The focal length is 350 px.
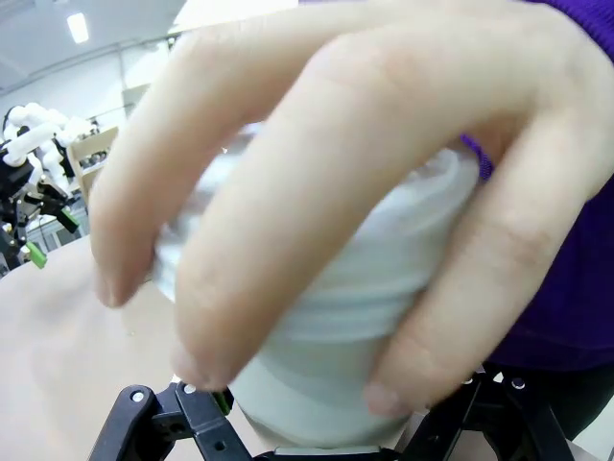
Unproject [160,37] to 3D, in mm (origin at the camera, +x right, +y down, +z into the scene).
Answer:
(-2567, -3501, 5019)

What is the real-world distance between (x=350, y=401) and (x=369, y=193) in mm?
65

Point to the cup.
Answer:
(345, 370)

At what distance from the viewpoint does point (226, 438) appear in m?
0.08

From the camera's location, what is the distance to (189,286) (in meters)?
0.06

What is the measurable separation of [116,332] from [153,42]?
20.561ft

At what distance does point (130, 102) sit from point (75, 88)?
1.05 meters

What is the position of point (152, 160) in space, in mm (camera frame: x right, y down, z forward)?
(-30, -15, 61)

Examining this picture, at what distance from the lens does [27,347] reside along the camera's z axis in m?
0.35

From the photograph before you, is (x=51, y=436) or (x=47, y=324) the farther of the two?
(x=47, y=324)

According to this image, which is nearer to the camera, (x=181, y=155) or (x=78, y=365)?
(x=181, y=155)

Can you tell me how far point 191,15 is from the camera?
14.771 feet

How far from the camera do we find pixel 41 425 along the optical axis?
0.751 feet

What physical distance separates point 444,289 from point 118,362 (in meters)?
0.36

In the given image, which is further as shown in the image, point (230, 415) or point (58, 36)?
point (58, 36)

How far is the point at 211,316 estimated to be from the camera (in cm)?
5.5

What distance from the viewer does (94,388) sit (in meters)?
0.28

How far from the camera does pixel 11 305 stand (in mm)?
479
